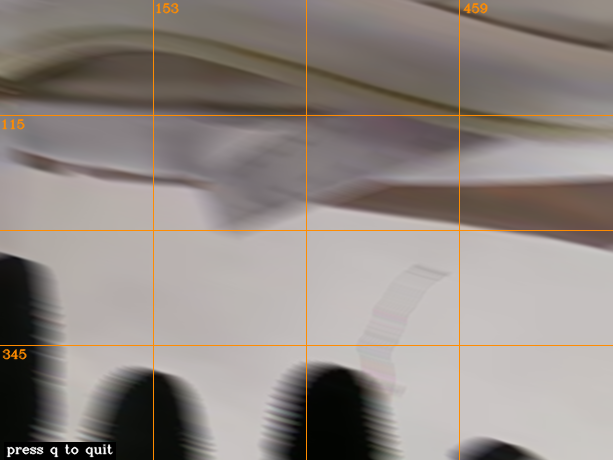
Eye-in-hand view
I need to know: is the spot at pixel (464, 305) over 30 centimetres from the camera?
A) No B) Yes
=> B)
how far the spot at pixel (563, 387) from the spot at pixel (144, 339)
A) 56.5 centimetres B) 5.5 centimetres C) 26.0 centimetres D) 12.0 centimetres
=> C)
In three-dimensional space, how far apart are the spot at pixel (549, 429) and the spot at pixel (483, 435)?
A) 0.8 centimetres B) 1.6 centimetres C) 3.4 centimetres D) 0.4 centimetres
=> C)
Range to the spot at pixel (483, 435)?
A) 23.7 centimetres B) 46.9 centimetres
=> B)
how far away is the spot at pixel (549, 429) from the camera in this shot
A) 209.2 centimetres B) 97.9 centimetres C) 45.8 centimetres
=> C)
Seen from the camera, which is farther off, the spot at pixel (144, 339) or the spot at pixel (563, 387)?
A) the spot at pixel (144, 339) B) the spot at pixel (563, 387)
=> A)
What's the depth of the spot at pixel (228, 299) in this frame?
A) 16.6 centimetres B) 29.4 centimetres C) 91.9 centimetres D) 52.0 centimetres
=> D)
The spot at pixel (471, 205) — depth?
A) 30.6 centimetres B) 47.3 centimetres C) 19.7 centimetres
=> B)
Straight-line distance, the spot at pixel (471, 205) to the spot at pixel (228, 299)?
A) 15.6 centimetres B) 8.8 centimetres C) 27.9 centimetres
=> A)
